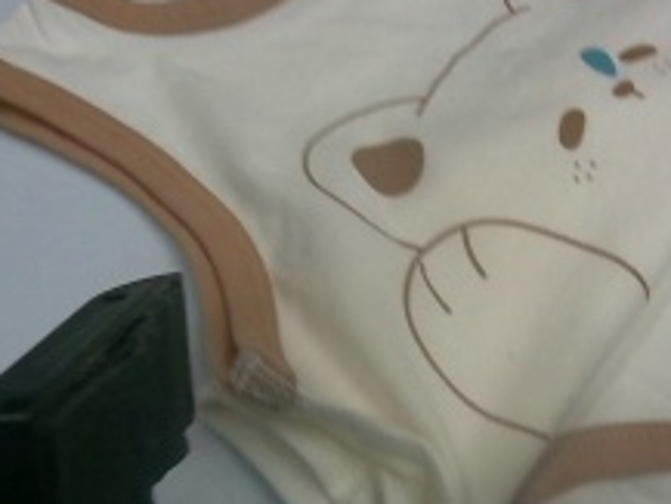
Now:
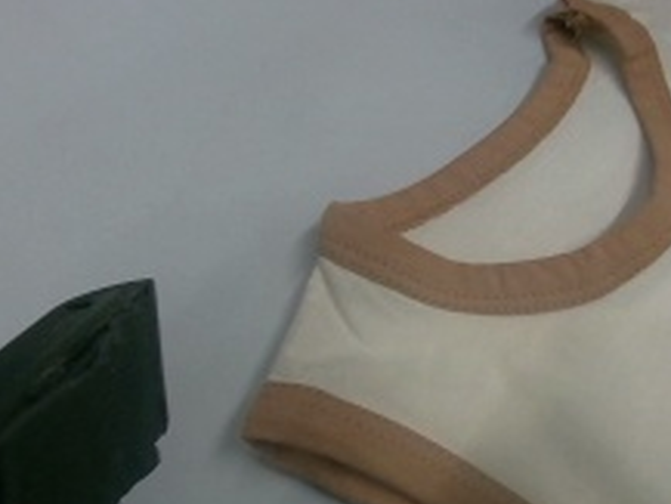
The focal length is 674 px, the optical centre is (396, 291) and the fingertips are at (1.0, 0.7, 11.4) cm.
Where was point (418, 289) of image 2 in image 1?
[104, 16]
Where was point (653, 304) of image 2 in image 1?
[284, 30]
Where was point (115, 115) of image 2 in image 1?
out of view
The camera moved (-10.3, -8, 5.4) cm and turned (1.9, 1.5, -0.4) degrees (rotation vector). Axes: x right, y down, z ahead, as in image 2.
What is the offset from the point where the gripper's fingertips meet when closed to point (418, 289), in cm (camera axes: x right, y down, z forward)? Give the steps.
In image 1: (104, 16)
Lens distortion: small
Corrected for the turn = (104, 16) rotated by (-1.9, -1.5, 0.4) degrees = (89, 37)
Shift in x = 89 − 418 = -329 px
Pixels from centre = 89 − 396 = -307 px
Depth = (focal length × move right − pixels from centre × move ahead) ÷ shift = (674 × (-10.3) − (-307) × 5.4) ÷ (-329) = (-6942.2 − (-1657.8)) ÷ (-329) = -5284.4 ÷ (-329) = 16.1 cm
Right of the camera = (x − centre x) × depth ÷ focal length = (418 − 396) × 16.1 ÷ 674 = 0.5 cm
Down from the camera = (y − centre y) × depth ÷ focal length = (289 − 291) × 16.1 ÷ 674 = 0.0 cm
From the fingertips = (right, down, depth) − fingertips = (0.5, 0.0, 16.1) − (1.0, 0.7, 11.4) = (-0.5, -0.7, 4.7) cm
Between the fingers? no
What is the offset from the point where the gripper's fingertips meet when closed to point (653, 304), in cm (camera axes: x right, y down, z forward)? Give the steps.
In image 1: (284, 30)
Lens distortion: small
Corrected for the turn = (284, 30) rotated by (-1.9, -1.5, 0.4) degrees = (269, 53)
Shift in x = 269 − 653 = -384 px
Pixels from centre = 269 − 396 = -127 px
Depth = (focal length × move right − pixels from centre × move ahead) ÷ shift = (674 × (-10.3) − (-127) × 5.4) ÷ (-384) = (-6942.2 − (-685.8)) ÷ (-384) = -6256.4 ÷ (-384) = 16.3 cm
Right of the camera = (x − centre x) × depth ÷ focal length = (653 − 396) × 16.3 ÷ 674 = 6.2 cm
Down from the camera = (y − centre y) × depth ÷ focal length = (304 − 291) × 16.3 ÷ 674 = 0.3 cm
From the fingertips = (right, down, depth) − fingertips = (6.2, 0.3, 16.3) − (1.0, 0.7, 11.4) = (5.2, -0.4, 4.9) cm
Between the fingers? no
